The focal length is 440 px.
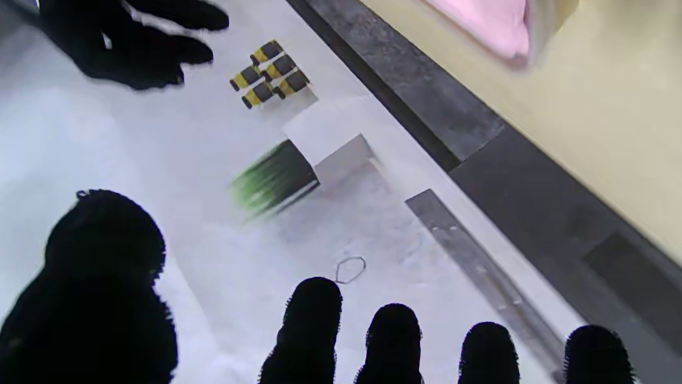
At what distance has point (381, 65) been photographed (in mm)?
594

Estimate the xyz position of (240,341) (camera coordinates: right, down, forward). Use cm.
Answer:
(-11.9, 17.7, 51.5)

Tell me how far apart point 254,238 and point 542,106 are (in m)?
0.37

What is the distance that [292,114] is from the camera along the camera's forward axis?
613 millimetres

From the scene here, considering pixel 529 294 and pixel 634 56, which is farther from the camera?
pixel 529 294

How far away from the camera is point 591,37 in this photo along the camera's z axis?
241 millimetres

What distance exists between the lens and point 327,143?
1.882 feet

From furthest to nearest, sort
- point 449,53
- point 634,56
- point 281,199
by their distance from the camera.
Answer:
point 281,199 > point 449,53 > point 634,56

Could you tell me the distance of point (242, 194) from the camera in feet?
1.95

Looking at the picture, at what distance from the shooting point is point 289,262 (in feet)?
1.77

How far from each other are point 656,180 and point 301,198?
0.38 metres

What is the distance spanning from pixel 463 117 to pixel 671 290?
0.909 feet

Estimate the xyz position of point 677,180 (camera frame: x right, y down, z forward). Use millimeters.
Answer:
(206, -7, 269)

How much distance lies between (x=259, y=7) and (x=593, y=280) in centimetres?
59.2

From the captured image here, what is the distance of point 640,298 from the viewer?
1.398 feet

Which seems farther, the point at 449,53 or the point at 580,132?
the point at 449,53

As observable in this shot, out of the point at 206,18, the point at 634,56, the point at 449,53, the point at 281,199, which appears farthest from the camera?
the point at 281,199

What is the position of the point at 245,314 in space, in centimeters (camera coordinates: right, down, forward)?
(-11.5, 14.7, 52.6)

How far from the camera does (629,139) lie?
0.28 m

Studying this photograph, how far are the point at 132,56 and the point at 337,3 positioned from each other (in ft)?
1.48

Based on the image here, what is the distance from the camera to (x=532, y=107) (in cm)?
35.6

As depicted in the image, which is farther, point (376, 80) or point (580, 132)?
point (376, 80)

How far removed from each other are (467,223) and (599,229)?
131mm
